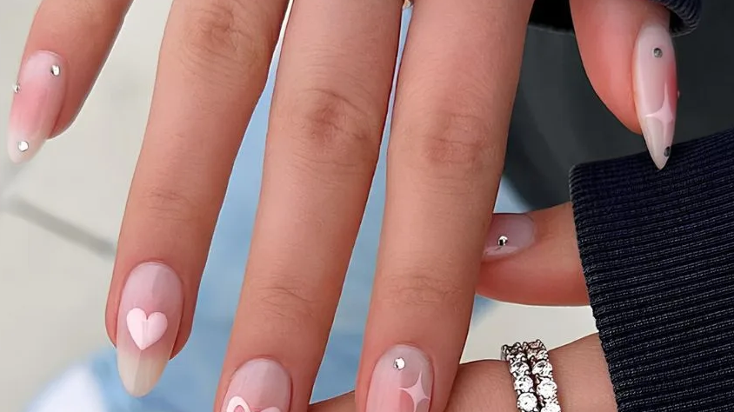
**Question:** I'm trying to figure out if the point at x=435, y=357 or the point at x=703, y=79 is closer to the camera. Which?
**Answer:** point at x=435, y=357

**Question:** Let me check the distance from the almond-shaped nail at x=655, y=89 to the point at x=45, y=55. Report lengths in meters.
**Answer:** 0.084

**Question:** Where along the depth axis is the point at x=627, y=76, counting from the camera? Report lengths in meters.
**Answer:** 0.229

**Question:** Work out how far the almond-shaped nail at x=655, y=89 is from the camera's viewpoint. Report lengths in meters.
**Answer:** 0.229

**Question:** how far between the point at x=627, y=76 and the point at x=435, y=357
Report lengths in meters.
**Answer:** 0.047

